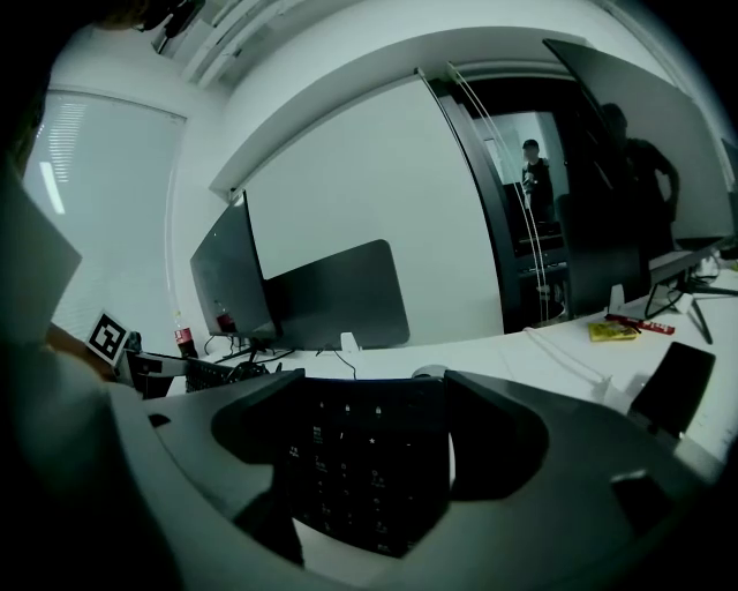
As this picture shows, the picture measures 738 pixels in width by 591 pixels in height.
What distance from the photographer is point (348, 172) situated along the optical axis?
0.587m

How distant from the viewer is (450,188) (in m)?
0.476

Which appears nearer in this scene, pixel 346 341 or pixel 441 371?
pixel 441 371

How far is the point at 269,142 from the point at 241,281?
33.08 inches

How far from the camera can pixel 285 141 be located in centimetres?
70.2

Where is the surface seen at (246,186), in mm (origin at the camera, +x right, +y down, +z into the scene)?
(-774, -643, 853)

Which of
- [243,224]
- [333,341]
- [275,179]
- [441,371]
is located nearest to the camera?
[441,371]

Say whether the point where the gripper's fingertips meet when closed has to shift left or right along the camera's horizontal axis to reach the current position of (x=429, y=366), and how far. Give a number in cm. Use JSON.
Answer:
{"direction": "right", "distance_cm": 11.2}

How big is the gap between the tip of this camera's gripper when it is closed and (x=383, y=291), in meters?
0.278

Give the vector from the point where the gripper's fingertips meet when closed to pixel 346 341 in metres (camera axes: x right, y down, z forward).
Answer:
(-0.056, 0.077, 0.327)

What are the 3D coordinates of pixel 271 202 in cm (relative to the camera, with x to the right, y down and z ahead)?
(-50.5, -44.4, 76.3)

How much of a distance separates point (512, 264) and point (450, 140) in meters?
0.471

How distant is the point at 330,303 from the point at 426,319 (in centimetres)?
31.3

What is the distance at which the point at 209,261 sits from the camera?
0.478 m

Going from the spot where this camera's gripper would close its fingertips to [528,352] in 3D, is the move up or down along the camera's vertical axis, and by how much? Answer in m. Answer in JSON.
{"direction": "down", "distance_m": 0.051}

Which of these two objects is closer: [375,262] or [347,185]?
[375,262]

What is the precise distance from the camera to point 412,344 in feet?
1.907

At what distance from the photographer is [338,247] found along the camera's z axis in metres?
0.643

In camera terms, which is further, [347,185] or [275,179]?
[275,179]

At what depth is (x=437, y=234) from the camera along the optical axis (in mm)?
510

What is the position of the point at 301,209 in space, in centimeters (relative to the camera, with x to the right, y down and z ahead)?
(-30.2, -35.0, 68.9)

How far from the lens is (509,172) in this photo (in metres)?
0.479

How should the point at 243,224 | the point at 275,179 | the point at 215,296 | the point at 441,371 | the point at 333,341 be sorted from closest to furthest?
the point at 441,371, the point at 243,224, the point at 333,341, the point at 215,296, the point at 275,179

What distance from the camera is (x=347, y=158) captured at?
1.909 feet

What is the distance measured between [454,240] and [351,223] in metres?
0.360

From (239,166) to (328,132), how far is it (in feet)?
2.062

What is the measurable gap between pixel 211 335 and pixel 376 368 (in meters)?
0.814
